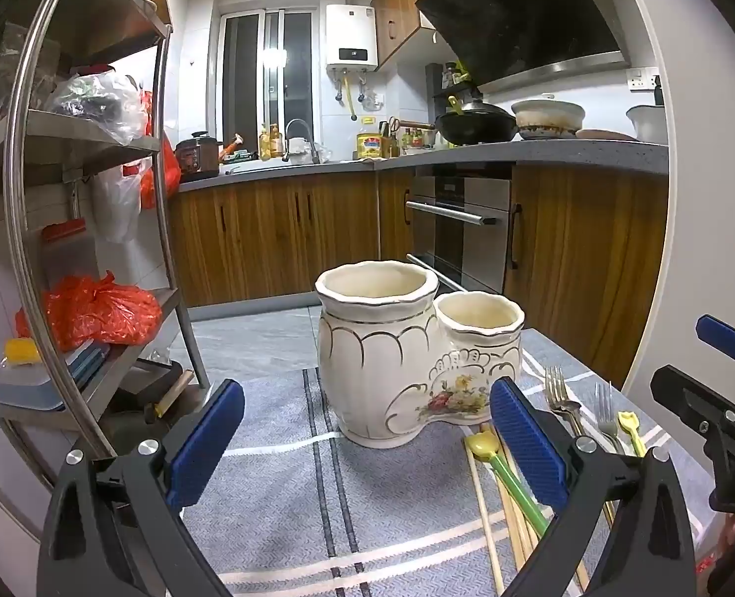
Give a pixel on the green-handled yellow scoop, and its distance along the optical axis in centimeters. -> column 506, row 479, 17.9 cm
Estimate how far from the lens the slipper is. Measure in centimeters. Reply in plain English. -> I can't see the slipper here.
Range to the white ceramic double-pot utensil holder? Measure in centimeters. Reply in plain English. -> I'd estimate 18.9 cm.
